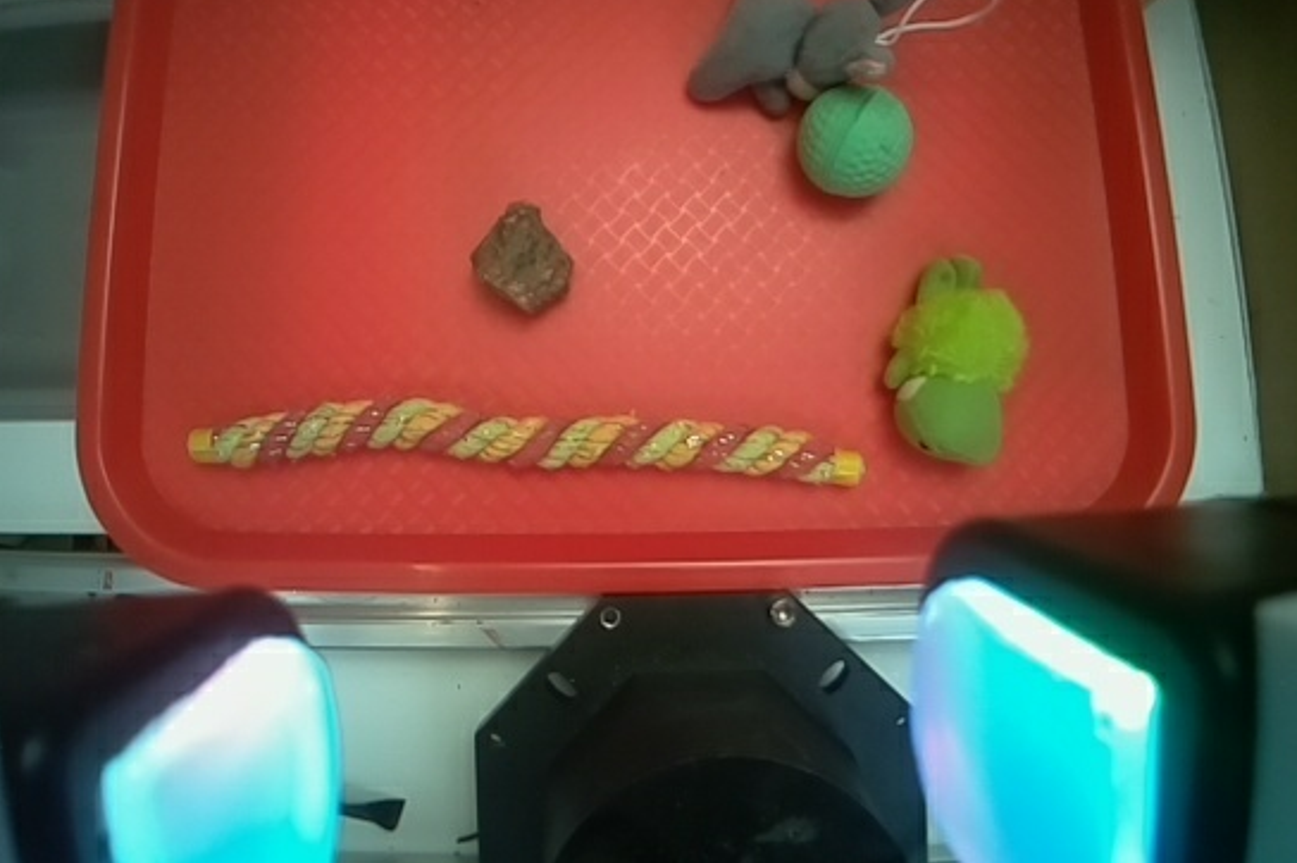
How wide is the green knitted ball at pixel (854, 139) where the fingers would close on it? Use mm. The green knitted ball at pixel (854, 139) is roughly 41 millimeters across.
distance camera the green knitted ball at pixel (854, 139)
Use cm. The distance from the camera to the green knitted ball at pixel (854, 139) is 27.9 centimeters.
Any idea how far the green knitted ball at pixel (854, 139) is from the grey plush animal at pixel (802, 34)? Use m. Straight-line distance, the green knitted ball at pixel (854, 139) to the grey plush animal at pixel (802, 34): 0.046 meters.
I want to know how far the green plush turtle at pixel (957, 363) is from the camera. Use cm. The green plush turtle at pixel (957, 363) lies at roughly 27.1 centimeters from the camera.
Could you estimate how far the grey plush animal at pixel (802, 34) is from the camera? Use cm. Measured from the camera, the grey plush animal at pixel (802, 34) is 29.0 centimeters away.
